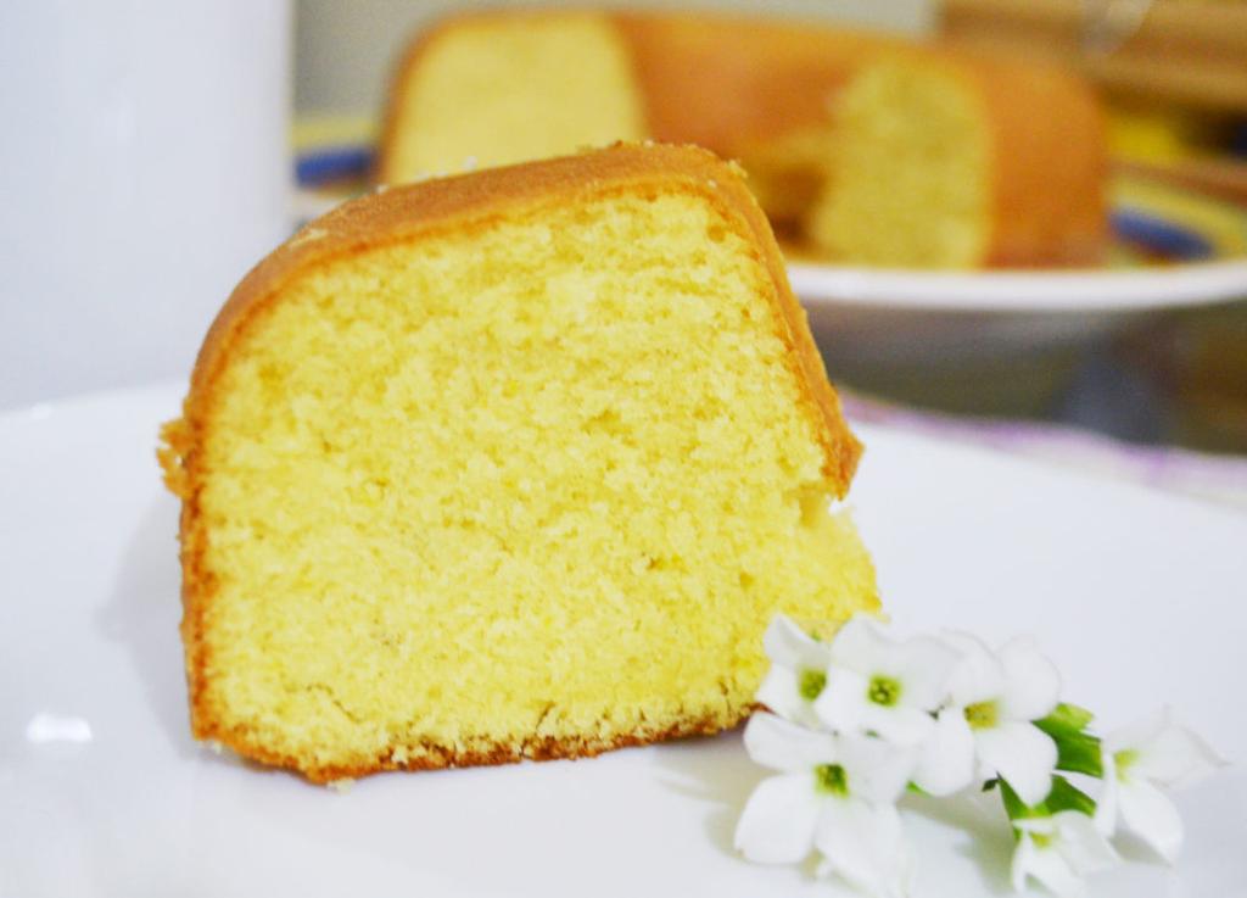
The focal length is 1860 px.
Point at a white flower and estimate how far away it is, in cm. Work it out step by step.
Pixel: (995, 720)
Opposite edges: (963, 785), (1019, 639)
Apparent size = √((1019 - 963)² + (785 - 639)²) = 156 px
True size ≈ 1.7 cm
Depth = focal length × true size / apparent size = 1860 × 1.7 / 156 = 20.3 cm
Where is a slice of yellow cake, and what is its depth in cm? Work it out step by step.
Pixel: (507, 470)
Opposite edges: (183, 630), (800, 325)
Apparent size = √((800 - 183)² + (630 - 325)²) = 688 px
True size ≈ 8.4 cm
Depth = focal length × true size / apparent size = 1860 × 8.4 / 688 = 22.7 cm
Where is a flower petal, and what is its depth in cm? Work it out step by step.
Pixel: (787, 745)
Opposite edges: (744, 734), (836, 756)
Apparent size = √((836 - 744)² + (756 - 734)²) = 95 px
True size ≈ 1.0 cm
Depth = focal length × true size / apparent size = 1860 × 1.0 / 95 = 19.6 cm
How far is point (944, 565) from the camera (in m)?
0.259
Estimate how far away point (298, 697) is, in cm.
22.6
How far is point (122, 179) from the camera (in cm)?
31.1
